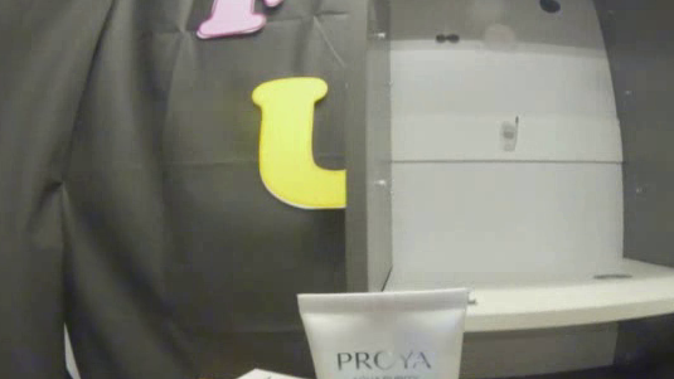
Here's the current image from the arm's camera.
Q1. Give me the range from the camera to the point at (124,277). Measure in centimetres. No need to be exact. Answer in a sentence.
A1. The point at (124,277) has a depth from the camera of 88 centimetres.

Q2. Depth estimate for the point at (309,204), please. Measure in centimetres. No need to be exact. Answer in a sentence.
A2. The distance between the lens and the point at (309,204) is 84 centimetres.

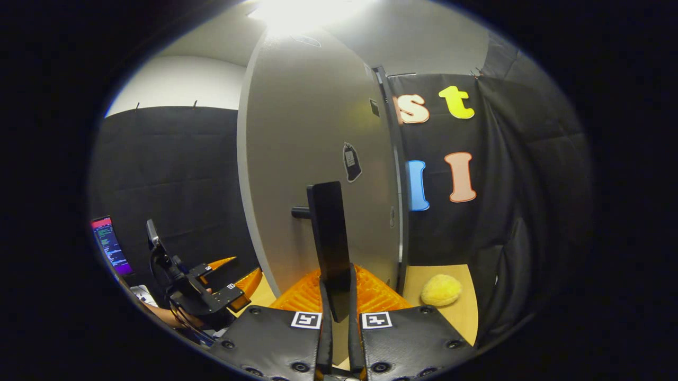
Q3. Give me the range from the camera to the yellow fuzzy ball at (440,290). Measure in centimetres. No need to be exact. Answer in a sentence.
A3. The yellow fuzzy ball at (440,290) has a depth from the camera of 46 centimetres.

Q4. Depth estimate for the point at (217,129), please. Measure in centimetres. No need to be exact. Answer in a sentence.
A4. The distance between the lens and the point at (217,129) is 107 centimetres.

